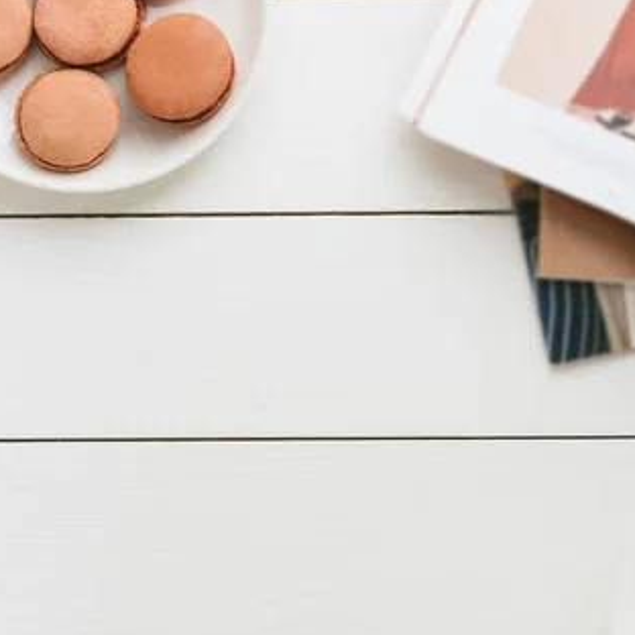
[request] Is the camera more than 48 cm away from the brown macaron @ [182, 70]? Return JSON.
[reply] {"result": true}
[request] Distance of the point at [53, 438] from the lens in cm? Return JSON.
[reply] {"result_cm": 83.9}
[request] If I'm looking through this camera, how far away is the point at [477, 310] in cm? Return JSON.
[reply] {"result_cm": 83.4}
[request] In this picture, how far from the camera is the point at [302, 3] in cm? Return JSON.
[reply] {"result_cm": 83.0}
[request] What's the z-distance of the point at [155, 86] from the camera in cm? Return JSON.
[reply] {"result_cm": 80.4}
